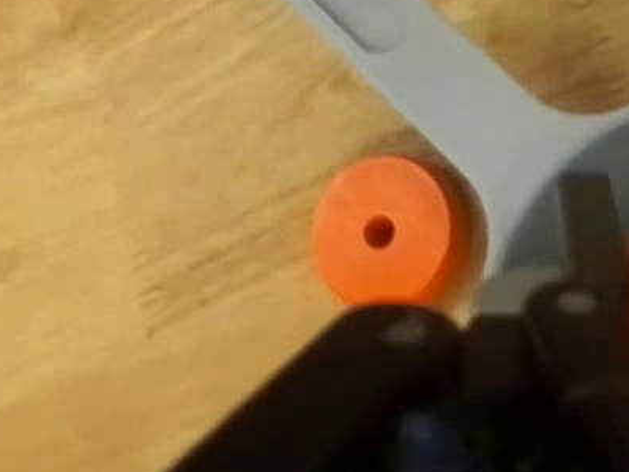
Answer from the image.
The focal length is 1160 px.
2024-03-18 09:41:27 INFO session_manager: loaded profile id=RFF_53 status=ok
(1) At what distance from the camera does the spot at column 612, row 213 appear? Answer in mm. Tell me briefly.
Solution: It's about 146mm away.
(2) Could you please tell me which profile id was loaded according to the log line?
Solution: RFF_53
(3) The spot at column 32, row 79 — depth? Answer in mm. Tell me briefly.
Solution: 333mm from the camera.
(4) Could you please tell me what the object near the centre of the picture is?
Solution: It is an orange round piece with a small hole in its middle.
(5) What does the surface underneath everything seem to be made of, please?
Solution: Wood
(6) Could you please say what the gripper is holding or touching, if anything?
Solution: It's hard to tell from this view
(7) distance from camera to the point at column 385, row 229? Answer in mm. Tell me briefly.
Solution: I'd say 272mm.
